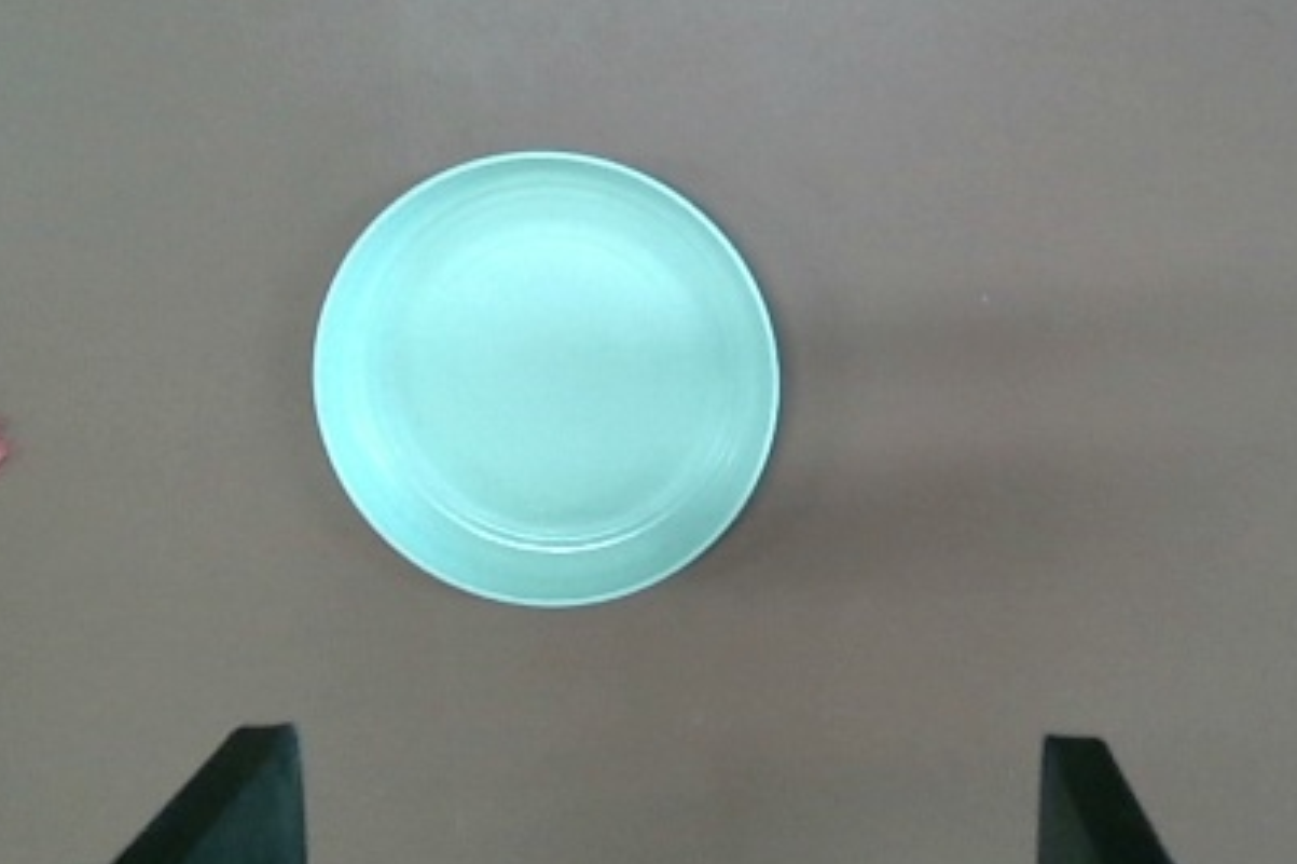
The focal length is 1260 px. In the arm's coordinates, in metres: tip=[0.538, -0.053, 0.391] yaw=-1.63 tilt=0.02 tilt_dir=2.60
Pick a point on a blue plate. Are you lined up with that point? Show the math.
Blue plate: at (544, 367)
Where the gripper would land: (739, 327)
Offset right in the picture ≈ -0.086 m
Offset up in the picture ≈ -0.017 m
Picture right, in the arm's axes = (cos(yaw), sin(yaw)) = (cos(-1.63), sin(-1.63)) = (-0.059, -0.998)
Picture up, in the arm's axes = (-sin(yaw), cos(yaw)) = (0.998, -0.059)
Move = offset right × picture right + offset up × picture up = -0.086 × (-0.059, -0.998) + (-0.017) × (0.998, -0.059) = (-0.012, 0.087) m
Goal = tip + move = (0.538, -0.053) + (-0.012, 0.087) = (0.526, 0.034) m
Length of the move = √((-0.012)² + 0.087²) = 0.088 m
Lined up (within 0.02 m)? 0.088 ≥ 0.02, so no
